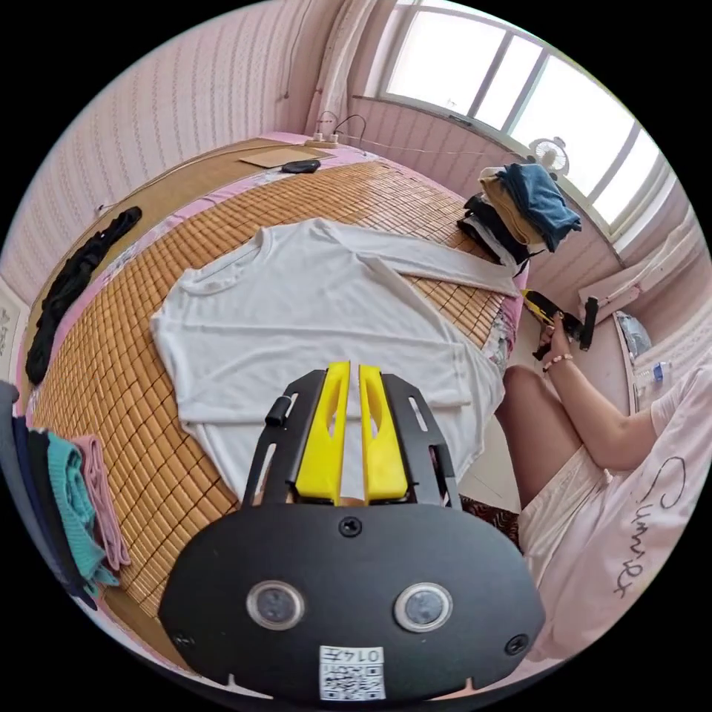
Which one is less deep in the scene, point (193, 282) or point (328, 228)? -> point (193, 282)
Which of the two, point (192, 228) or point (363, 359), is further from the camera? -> point (192, 228)
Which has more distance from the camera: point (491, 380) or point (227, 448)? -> point (491, 380)
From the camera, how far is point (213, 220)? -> around 42.7 cm
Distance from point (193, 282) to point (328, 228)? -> around 34.0 cm
